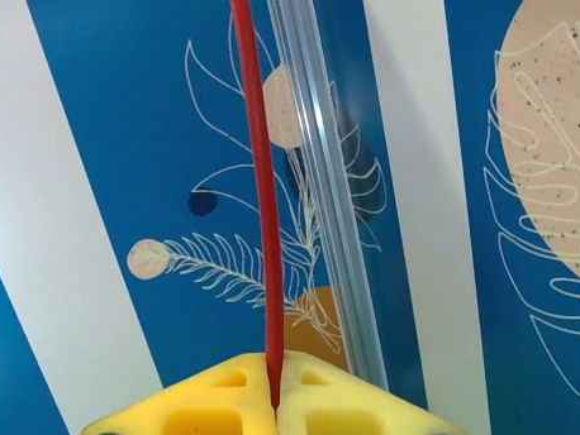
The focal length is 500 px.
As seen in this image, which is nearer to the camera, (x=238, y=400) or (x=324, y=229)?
(x=238, y=400)

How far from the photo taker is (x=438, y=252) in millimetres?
485

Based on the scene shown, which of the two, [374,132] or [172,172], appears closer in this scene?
[374,132]

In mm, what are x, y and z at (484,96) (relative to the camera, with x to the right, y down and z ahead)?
(141, -88, 364)

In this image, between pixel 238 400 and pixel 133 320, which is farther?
pixel 133 320

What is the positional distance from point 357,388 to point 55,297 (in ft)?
1.858

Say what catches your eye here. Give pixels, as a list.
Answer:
- red cable (258, 152)

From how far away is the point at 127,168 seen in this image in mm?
558

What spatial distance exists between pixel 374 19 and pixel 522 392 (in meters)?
0.353

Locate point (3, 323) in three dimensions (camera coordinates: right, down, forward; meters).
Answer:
(-0.325, 0.120, 0.550)

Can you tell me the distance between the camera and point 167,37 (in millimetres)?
540

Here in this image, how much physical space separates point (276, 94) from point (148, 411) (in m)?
0.557

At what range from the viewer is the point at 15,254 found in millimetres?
538

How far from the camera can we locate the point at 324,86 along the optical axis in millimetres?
580

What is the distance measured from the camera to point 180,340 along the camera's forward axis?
2.073 ft

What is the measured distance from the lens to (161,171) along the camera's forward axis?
0.572 metres

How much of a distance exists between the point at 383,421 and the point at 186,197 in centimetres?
53.9

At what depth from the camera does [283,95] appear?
0.601 meters
